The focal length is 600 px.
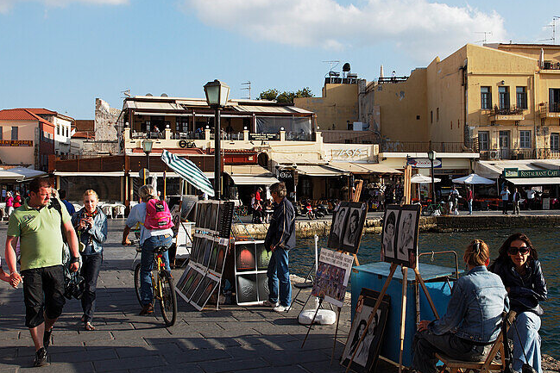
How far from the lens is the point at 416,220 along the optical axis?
475cm

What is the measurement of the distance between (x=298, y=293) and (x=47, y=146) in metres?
47.5

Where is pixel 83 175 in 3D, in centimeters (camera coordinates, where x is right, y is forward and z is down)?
(-1044, 3210, -61)

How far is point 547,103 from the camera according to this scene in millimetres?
39469

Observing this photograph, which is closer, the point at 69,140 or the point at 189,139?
the point at 189,139

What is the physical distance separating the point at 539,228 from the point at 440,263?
39.1 ft

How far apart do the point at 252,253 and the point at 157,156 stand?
93.2 feet

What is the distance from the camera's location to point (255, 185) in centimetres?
3403

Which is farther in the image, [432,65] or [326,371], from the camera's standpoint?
[432,65]

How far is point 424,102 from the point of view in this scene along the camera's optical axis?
46246 mm

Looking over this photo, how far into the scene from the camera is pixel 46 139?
5170 centimetres

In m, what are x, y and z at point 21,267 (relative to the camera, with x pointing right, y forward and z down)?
(-2.26, 5.32, 0.71)

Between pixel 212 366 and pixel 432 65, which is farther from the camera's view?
pixel 432 65

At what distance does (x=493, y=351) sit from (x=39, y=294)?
380 centimetres

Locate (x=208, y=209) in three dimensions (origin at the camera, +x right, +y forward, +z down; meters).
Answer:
(-1.02, 8.64, 0.33)

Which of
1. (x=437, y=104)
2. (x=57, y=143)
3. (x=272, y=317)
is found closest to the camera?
(x=272, y=317)

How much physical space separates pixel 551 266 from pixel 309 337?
12593 mm

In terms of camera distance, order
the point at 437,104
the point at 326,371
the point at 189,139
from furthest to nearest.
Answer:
the point at 437,104 → the point at 189,139 → the point at 326,371

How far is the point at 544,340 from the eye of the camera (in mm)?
8827

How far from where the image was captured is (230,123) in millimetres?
38332

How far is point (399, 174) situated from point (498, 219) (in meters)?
8.08

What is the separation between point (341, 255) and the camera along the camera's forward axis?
5776mm

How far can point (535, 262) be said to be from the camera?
4.43 meters
